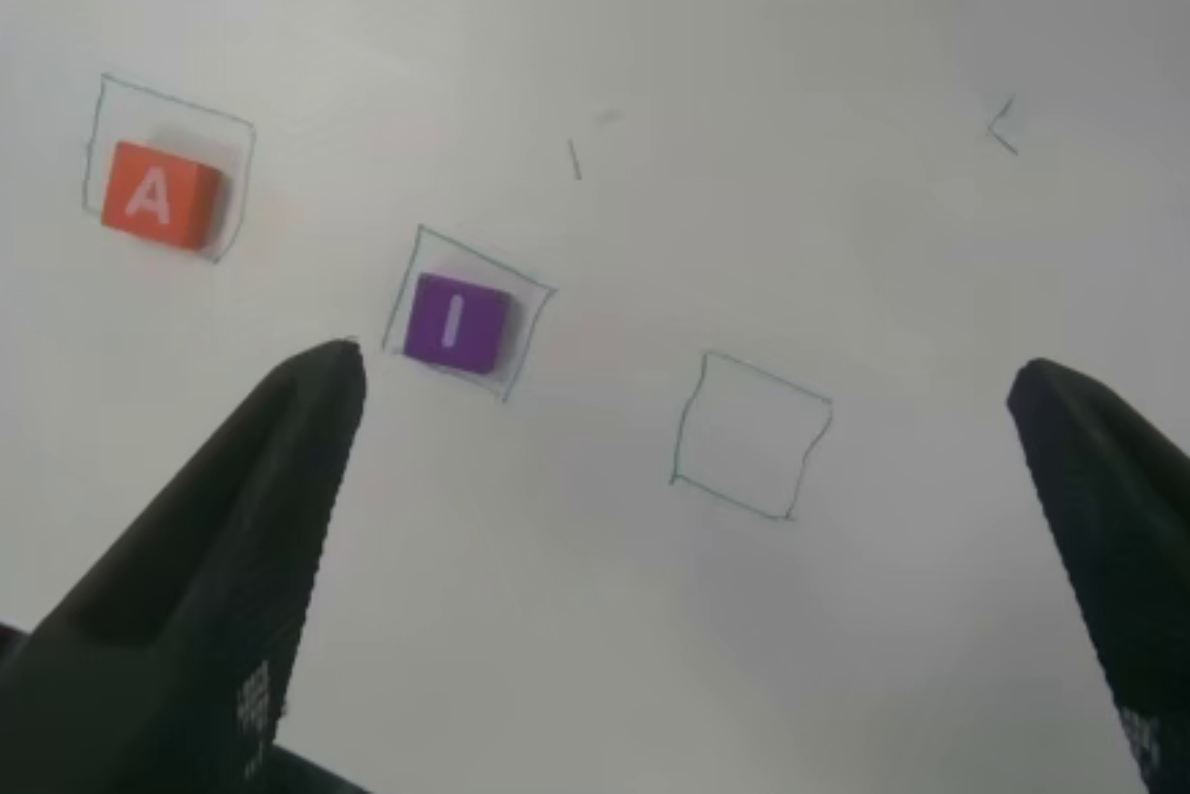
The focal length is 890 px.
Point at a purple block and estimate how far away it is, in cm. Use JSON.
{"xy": [457, 317], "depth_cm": 30.5}
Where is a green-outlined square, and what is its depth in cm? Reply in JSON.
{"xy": [749, 437], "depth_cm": 32.3}
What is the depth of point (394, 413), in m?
0.324
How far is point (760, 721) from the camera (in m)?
0.337
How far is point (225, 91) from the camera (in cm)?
31.1
